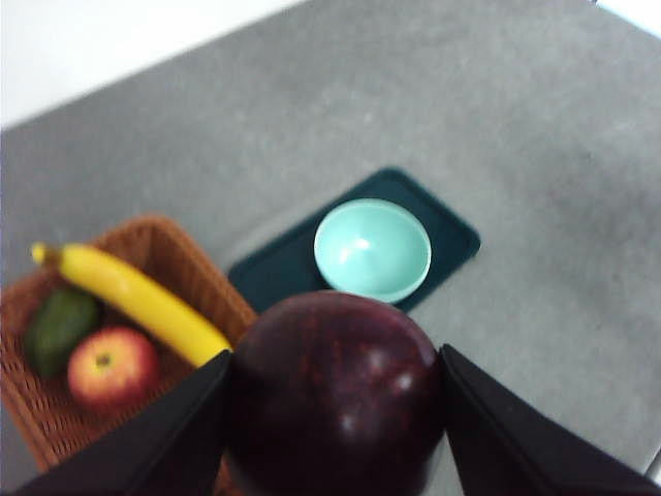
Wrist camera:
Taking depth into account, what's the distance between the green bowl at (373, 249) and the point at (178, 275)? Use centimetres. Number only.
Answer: 21.4
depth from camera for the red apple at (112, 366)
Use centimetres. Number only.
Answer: 38.1
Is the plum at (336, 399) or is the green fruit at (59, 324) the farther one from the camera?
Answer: green fruit
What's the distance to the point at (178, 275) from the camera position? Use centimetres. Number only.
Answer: 48.3
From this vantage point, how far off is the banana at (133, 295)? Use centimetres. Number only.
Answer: 43.0
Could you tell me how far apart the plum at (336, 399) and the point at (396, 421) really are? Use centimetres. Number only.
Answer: 1.3
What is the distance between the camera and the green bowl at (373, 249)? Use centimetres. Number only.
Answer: 53.8
